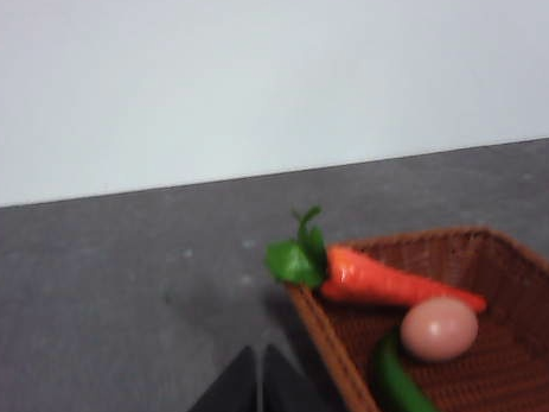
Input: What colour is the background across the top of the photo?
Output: It is white, with a slight bluish tint.
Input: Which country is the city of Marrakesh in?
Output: Marrakesh is in Morocco.
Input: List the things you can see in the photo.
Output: A basket, a carrot, an egg, a green vegetable, a gripper
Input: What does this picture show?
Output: A brown basket holding a toy-like carrot, an egg and a long green vegetable sits on a dark grey surface, with a dark gripper at the bottom edge.
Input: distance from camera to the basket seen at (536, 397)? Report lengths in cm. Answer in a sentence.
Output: The distance from the camera to the basket seen at (536, 397) is 35.9 cm.
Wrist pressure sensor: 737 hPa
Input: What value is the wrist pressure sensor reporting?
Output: 737 hPa
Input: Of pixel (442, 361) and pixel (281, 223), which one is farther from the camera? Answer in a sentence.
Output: From the camera's viewpoint, the farther of pixel (281, 223) and pixel (442, 361) is pixel (281, 223).
